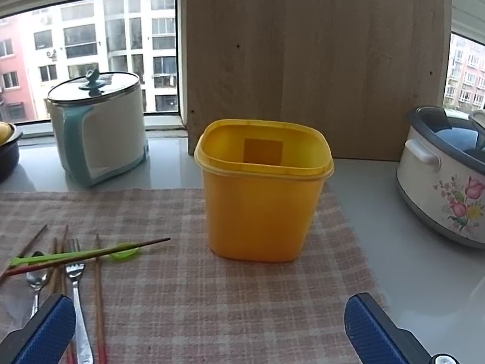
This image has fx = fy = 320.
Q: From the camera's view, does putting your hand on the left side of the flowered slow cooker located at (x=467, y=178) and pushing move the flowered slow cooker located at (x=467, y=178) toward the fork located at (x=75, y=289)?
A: no
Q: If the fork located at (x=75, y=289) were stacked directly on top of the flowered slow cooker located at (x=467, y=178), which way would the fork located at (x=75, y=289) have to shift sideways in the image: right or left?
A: right
